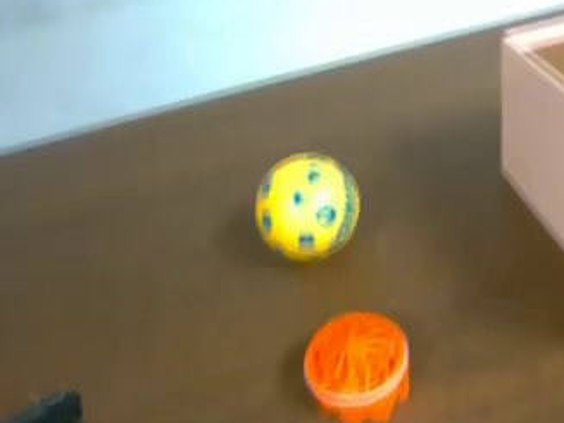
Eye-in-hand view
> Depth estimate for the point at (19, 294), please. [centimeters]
Around 43.0 centimeters.
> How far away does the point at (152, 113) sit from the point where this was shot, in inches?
Around 24.8 inches.
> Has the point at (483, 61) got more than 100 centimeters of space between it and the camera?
No.
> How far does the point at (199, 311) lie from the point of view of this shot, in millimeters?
Around 366 millimeters.
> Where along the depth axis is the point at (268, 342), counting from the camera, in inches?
Around 13.0 inches.
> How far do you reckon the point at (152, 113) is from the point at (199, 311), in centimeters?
Around 32.5 centimeters.
